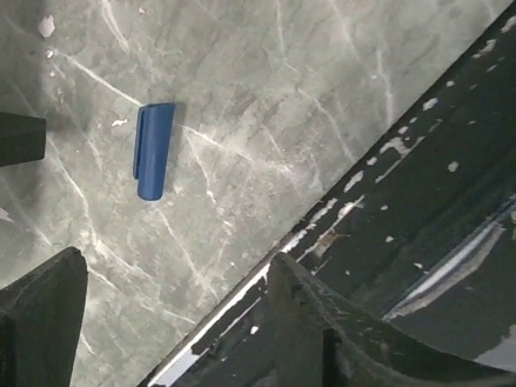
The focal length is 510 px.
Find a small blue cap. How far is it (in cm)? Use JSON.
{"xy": [155, 117], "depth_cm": 20.2}
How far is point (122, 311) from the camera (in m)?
0.25
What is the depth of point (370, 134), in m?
0.21
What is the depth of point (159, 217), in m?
0.23
